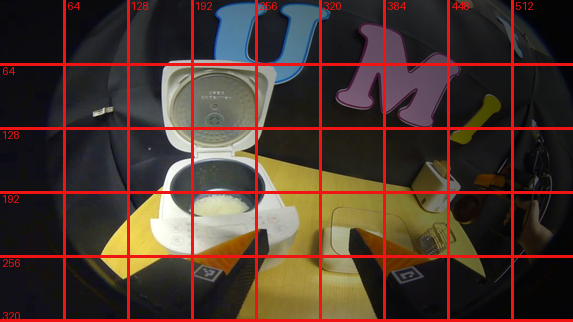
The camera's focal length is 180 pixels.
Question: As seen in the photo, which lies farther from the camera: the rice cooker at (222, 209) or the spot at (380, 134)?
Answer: the spot at (380, 134)

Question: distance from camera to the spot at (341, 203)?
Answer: about 23 inches

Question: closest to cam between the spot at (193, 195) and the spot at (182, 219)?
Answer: the spot at (182, 219)

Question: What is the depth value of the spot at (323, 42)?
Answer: about 14 inches

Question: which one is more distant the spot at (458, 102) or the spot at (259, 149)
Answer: the spot at (259, 149)

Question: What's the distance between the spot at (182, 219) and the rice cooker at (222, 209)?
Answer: about 8 inches

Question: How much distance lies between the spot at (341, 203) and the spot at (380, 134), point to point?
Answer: about 12 inches

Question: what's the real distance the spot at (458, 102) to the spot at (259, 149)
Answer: about 30 inches

